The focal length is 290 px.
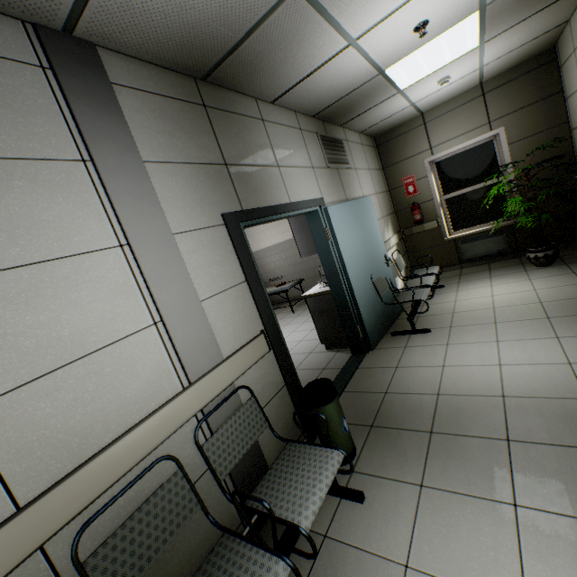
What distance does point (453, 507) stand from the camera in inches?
68.2

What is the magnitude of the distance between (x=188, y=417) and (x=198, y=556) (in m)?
0.79

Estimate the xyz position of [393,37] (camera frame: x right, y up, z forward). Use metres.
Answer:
(1.00, 2.40, 2.76)

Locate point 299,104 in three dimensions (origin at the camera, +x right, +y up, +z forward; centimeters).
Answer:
(13, 221, 345)

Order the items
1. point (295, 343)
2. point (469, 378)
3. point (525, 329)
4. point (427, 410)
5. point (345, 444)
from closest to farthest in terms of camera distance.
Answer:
point (345, 444), point (427, 410), point (469, 378), point (525, 329), point (295, 343)

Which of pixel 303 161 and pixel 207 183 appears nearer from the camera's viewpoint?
pixel 207 183

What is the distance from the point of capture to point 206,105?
2.41 metres

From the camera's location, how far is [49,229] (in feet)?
4.58

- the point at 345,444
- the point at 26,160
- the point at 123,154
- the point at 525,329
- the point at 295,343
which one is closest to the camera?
the point at 26,160

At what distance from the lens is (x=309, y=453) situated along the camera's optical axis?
1903 mm

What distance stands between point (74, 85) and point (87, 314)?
1258 mm

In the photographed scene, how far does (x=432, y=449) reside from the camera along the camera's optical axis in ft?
7.10

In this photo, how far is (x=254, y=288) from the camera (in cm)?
242

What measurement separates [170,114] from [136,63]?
34cm

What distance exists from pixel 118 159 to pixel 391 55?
10.0 feet

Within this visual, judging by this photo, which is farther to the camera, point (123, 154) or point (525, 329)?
point (525, 329)

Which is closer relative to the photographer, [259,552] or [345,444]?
[259,552]

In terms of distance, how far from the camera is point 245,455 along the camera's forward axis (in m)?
2.03

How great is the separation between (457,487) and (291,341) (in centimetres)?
385

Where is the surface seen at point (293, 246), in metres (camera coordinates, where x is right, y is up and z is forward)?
(0.14, 1.21, 8.35)

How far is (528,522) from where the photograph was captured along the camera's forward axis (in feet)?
5.03

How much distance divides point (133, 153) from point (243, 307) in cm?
127

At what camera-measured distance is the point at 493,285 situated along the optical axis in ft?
15.7
